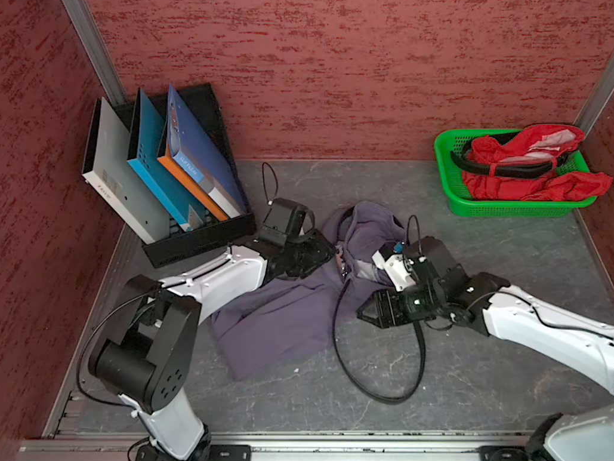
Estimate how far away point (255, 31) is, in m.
0.96
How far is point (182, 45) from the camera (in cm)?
98.8
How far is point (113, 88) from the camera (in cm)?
104.8
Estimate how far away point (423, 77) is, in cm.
105.6
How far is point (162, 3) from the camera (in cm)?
91.0
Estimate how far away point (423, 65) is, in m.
1.03
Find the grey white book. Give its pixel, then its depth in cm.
(107, 171), 82.7 cm
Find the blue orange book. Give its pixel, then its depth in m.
(190, 159), 0.844 m
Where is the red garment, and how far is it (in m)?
(480, 148), 1.193 m
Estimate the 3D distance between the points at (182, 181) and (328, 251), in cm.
33.3
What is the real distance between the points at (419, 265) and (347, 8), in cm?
57.6
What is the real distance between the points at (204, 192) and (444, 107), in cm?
63.9
